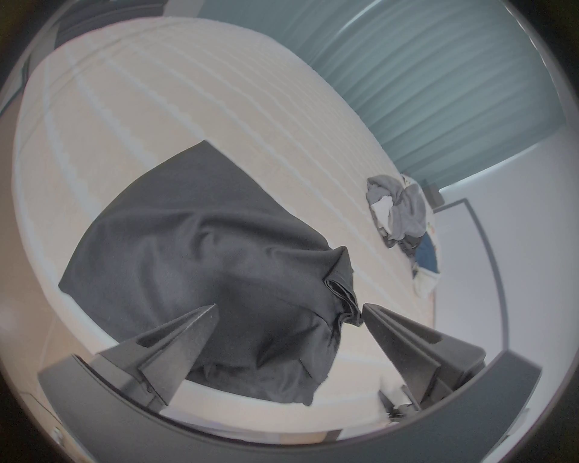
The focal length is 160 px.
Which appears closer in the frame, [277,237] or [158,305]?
[158,305]

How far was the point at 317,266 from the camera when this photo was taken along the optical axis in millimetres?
202

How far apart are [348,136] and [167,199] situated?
0.633m

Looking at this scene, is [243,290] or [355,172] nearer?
[243,290]

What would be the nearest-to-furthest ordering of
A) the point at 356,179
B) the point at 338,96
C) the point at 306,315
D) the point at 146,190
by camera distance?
the point at 146,190 → the point at 306,315 → the point at 356,179 → the point at 338,96

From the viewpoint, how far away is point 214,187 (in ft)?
0.493

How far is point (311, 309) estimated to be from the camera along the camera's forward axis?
17.5cm

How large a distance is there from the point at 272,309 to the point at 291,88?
0.588 meters

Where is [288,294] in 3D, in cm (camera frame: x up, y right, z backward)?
(-6.7, 0.0, -16.3)

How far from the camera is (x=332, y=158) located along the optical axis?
1.176 ft

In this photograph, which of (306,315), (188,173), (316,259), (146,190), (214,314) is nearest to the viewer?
(214,314)

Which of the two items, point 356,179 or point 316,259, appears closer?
point 316,259

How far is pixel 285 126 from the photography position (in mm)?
285

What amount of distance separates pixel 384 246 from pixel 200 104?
20.26 inches

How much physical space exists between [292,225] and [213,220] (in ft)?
0.307

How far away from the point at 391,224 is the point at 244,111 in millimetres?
417

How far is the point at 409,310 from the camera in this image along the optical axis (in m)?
0.417

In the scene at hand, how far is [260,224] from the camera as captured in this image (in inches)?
6.61

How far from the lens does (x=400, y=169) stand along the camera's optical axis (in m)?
1.307

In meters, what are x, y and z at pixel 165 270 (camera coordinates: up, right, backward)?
(-0.031, -0.098, -0.103)

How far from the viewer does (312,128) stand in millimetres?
355

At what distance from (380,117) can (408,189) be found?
1145 millimetres

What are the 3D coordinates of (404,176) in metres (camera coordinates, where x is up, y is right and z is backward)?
(0.445, 0.937, -1.045)
